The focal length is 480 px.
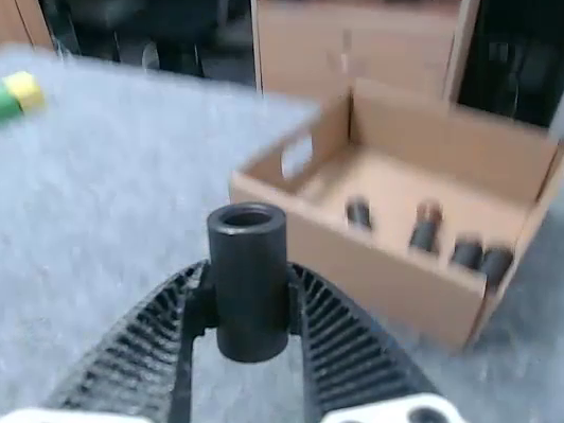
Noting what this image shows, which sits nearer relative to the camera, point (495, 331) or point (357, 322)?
point (357, 322)

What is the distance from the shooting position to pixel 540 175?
1.225 ft

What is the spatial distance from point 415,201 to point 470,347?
13.0 centimetres

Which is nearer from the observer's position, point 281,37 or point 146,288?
point 146,288

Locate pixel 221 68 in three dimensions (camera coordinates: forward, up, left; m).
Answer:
(2.050, 0.617, 0.263)

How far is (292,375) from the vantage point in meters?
0.29

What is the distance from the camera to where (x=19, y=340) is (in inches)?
12.18

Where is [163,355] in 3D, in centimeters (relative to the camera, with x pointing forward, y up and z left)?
(9.3, -2.7, 2.2)

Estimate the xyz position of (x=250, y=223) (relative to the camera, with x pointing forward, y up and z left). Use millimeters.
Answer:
(130, -3, 8)

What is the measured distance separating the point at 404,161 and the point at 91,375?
0.38 metres

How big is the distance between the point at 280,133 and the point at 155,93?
177mm

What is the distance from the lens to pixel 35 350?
30.4cm

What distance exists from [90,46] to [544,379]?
2.14 m

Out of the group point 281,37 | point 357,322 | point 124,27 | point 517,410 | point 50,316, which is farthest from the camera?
point 124,27

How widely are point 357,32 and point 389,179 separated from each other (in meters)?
0.81

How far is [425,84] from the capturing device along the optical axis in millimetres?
1116

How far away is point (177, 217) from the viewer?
390mm

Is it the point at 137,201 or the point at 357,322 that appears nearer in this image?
the point at 357,322

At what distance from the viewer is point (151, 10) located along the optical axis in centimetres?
177.0

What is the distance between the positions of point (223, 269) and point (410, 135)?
33.1cm

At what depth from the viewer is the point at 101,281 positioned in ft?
1.12

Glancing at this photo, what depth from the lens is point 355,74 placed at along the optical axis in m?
1.18

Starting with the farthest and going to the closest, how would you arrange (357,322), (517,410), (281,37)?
(281,37) > (517,410) > (357,322)
